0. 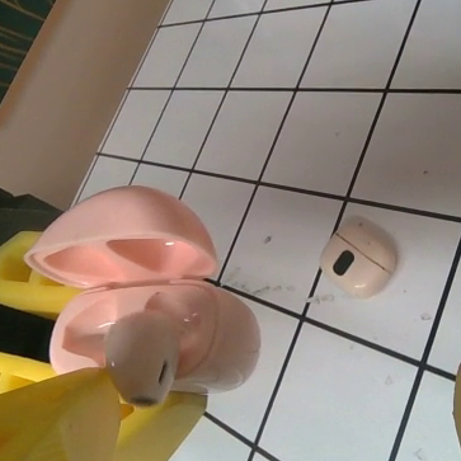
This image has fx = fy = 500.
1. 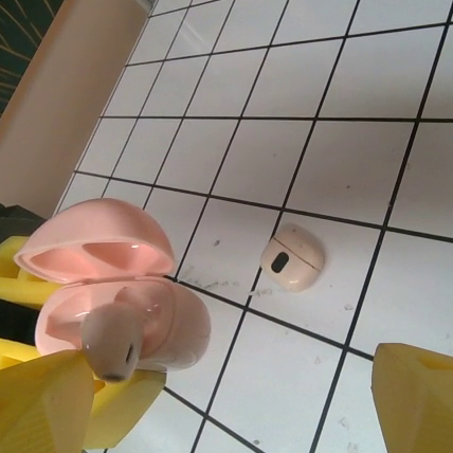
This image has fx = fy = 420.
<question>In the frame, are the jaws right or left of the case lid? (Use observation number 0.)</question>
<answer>right</answer>
